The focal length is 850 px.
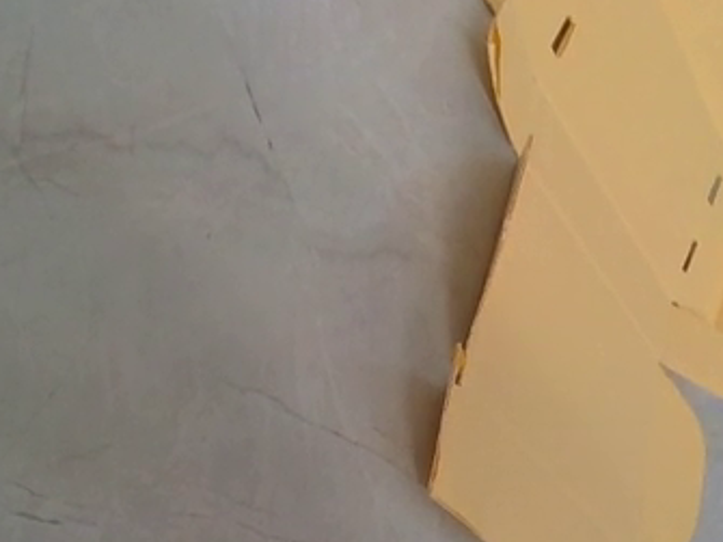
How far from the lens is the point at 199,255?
0.202 metres

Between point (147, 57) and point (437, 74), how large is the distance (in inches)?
4.63

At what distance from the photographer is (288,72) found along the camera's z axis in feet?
0.772

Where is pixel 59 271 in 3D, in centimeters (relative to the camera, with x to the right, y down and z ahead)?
(-6.1, 0.0, 17.4)

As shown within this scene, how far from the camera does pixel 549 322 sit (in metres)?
0.318

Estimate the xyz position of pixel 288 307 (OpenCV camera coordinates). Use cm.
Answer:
(-1.9, 1.0, 22.0)

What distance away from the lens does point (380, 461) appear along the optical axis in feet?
0.776

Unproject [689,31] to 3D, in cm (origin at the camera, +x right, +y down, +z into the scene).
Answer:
(16.1, -11.7, 42.2)

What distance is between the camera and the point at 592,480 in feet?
1.060

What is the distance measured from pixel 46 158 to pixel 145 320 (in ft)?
0.126

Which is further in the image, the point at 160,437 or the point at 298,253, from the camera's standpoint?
the point at 298,253

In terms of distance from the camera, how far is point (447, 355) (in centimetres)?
26.9

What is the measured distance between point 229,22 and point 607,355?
0.696ft

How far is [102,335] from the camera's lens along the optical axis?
17.8 cm

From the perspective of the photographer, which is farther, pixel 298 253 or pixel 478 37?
pixel 478 37

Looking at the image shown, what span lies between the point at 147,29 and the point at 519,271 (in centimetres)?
15.9

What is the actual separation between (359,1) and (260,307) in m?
0.107

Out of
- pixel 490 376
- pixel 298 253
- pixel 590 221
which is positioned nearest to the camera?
pixel 298 253

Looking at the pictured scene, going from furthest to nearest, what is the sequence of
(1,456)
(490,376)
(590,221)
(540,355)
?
(590,221) → (540,355) → (490,376) → (1,456)

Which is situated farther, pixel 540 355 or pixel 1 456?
pixel 540 355

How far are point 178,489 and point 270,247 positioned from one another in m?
0.066

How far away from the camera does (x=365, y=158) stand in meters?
0.255

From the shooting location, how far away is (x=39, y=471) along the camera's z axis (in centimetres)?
16.2
